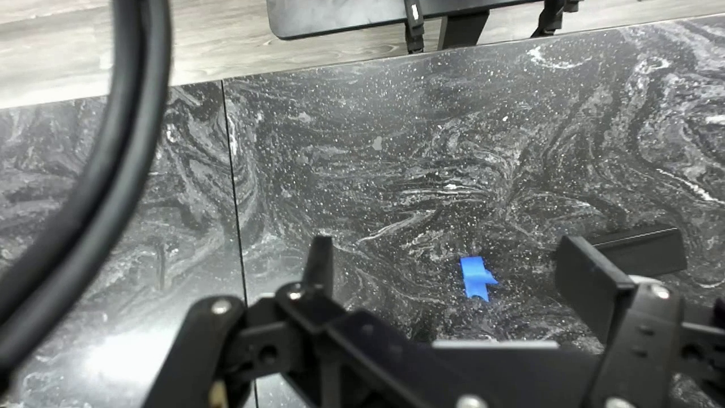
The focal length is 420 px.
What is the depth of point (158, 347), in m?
0.530
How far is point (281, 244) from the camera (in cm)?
51.1
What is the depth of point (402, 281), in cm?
50.7
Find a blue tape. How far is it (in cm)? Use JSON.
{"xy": [479, 278], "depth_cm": 48.9}
